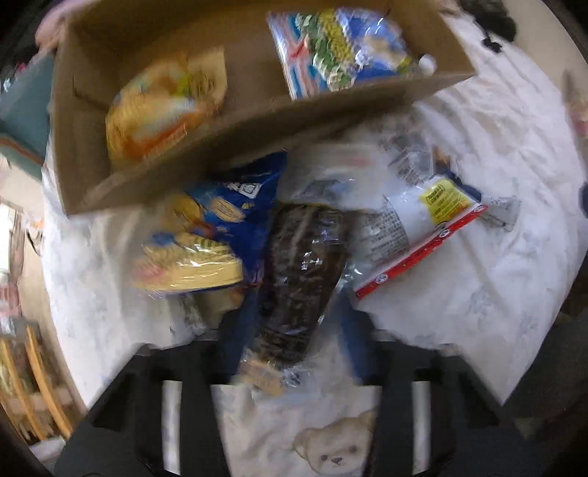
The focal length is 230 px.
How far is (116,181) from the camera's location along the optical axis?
0.070 m

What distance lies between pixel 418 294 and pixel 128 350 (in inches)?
8.62

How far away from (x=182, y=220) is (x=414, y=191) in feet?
0.433

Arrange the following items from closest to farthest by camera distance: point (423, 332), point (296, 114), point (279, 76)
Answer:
1. point (296, 114)
2. point (423, 332)
3. point (279, 76)

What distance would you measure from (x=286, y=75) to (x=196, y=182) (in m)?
0.095

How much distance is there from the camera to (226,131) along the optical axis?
0.081 metres

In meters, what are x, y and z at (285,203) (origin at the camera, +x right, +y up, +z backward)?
(-0.006, 0.017, -0.123)

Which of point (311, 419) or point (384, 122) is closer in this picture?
point (311, 419)

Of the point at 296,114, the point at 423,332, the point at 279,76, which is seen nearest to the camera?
the point at 296,114

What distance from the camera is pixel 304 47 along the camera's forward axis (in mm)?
118

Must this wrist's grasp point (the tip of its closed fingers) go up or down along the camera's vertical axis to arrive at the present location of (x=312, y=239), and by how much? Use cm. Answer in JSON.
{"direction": "up", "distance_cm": 3.3}

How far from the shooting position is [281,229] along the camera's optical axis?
0.116m

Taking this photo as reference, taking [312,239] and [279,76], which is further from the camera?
[279,76]

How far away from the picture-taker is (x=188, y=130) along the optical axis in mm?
111

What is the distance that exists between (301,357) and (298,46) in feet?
0.650

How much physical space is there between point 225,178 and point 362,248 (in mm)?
88

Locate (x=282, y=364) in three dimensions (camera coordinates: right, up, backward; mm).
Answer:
(-7, -70, -107)

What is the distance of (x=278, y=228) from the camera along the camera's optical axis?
0.117 meters

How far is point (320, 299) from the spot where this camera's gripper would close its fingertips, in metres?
0.028

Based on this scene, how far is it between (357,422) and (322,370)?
1.91 inches

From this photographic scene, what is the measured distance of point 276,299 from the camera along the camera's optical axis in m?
0.108

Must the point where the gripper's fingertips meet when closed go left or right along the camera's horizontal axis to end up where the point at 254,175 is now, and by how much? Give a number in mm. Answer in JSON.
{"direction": "left", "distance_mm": 23}

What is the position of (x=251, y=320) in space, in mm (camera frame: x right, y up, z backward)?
(-20, -38, -95)

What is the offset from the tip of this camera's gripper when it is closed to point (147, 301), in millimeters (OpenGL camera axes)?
(-109, -14, -5)

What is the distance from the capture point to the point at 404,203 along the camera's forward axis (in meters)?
0.110

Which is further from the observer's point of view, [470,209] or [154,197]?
[154,197]

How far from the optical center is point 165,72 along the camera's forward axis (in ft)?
0.362
